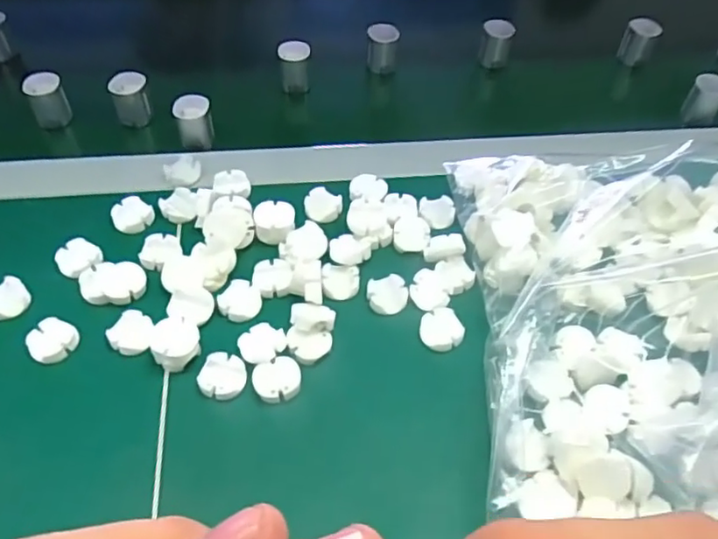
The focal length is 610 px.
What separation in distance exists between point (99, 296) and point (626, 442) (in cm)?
32.7

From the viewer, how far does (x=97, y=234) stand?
1.409ft

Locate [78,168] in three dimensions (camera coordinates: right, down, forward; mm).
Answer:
(-212, -76, 464)

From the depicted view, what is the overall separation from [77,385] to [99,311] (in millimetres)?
50

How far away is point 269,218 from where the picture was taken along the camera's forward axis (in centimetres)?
42.8

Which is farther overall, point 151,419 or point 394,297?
point 394,297

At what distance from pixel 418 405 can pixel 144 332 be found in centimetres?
17.5

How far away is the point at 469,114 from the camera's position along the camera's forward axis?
63.3cm

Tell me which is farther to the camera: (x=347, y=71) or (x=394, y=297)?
(x=347, y=71)

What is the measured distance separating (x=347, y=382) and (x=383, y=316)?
5.0 centimetres

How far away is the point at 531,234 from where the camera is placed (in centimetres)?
40.1

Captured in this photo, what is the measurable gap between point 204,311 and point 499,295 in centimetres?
18.8

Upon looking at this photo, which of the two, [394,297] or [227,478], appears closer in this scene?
[227,478]

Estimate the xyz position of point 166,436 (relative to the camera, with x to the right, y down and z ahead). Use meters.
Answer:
(-0.109, 0.095, 0.349)

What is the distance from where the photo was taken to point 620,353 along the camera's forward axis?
0.37 metres

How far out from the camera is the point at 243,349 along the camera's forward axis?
374 mm

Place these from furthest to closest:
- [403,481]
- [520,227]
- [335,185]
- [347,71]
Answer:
[347,71] → [335,185] → [520,227] → [403,481]

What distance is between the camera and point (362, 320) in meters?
0.40

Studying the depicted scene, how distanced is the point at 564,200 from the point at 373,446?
0.21 meters

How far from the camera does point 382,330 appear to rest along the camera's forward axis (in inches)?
15.52

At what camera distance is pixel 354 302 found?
404 mm

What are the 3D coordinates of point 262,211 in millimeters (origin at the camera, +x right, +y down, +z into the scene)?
(-68, -41, 430)

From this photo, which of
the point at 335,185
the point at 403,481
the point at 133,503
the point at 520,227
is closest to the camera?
the point at 133,503
